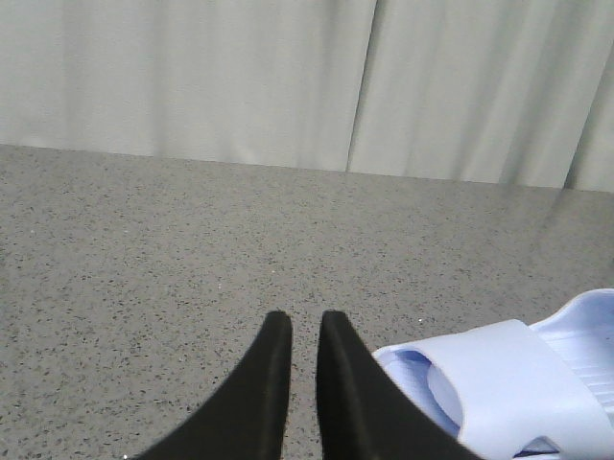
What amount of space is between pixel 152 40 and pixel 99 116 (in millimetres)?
107

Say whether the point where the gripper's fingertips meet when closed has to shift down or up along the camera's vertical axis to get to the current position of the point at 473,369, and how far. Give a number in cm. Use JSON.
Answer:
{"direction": "down", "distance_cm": 5.1}

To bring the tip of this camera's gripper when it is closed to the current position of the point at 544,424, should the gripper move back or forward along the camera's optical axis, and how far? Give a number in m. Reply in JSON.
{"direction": "forward", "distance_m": 0.118}

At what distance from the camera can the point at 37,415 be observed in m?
0.250

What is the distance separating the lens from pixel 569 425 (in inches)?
9.27

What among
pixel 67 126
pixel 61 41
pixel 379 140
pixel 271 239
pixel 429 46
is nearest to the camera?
pixel 271 239

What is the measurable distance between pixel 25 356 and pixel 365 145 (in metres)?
0.489

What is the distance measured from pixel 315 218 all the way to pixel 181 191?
0.489ft

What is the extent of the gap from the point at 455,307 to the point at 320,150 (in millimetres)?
316

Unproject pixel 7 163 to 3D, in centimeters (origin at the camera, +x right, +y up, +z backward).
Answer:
(-31.4, 5.0, -50.0)

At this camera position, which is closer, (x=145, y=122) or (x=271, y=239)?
(x=271, y=239)

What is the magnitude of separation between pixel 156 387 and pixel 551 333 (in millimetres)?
261

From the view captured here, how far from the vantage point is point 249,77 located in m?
0.586

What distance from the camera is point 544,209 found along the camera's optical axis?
67.8cm

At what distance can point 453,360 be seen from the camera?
0.259 m

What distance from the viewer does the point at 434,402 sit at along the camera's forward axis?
285 millimetres

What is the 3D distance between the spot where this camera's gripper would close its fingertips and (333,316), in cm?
1.4

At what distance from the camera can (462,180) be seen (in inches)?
28.75

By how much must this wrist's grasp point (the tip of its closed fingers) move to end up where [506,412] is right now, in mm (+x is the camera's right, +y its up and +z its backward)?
(98, -66, -118)

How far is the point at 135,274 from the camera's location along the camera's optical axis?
1.219ft

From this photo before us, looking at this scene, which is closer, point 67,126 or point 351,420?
point 351,420

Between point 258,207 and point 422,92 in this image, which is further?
point 422,92

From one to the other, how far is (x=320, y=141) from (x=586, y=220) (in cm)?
38.8

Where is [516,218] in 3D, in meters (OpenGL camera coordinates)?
(0.274, -0.010, -0.625)

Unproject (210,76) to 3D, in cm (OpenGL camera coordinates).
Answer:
(-11.8, 16.5, -58.0)

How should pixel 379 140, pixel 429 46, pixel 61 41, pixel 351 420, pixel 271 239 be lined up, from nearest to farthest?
pixel 351 420, pixel 271 239, pixel 61 41, pixel 429 46, pixel 379 140

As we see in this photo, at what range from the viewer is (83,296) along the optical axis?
338 mm
